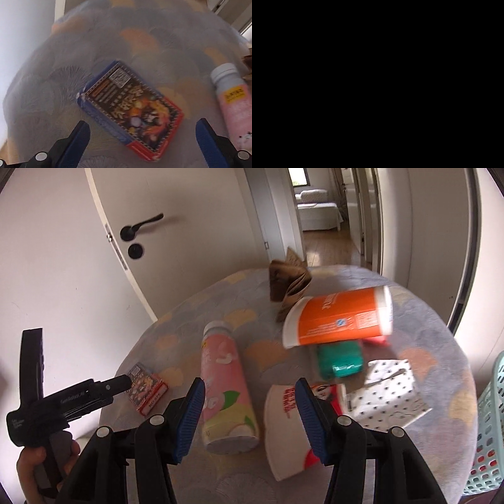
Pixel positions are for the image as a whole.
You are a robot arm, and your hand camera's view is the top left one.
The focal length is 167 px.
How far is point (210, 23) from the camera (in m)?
0.343
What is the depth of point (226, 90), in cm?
20.8
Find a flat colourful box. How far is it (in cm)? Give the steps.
Pixel: (131, 114)
Edges: (92, 79), (169, 140)
Span in the image = √((169 − 92)² + (140 − 79)²) = 98 px
Actual span ≈ 9.4 cm
Depth = focal length × actual span ÷ span in the image = 167 × 9.4 ÷ 98 = 16.0 cm
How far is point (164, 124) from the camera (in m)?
0.157
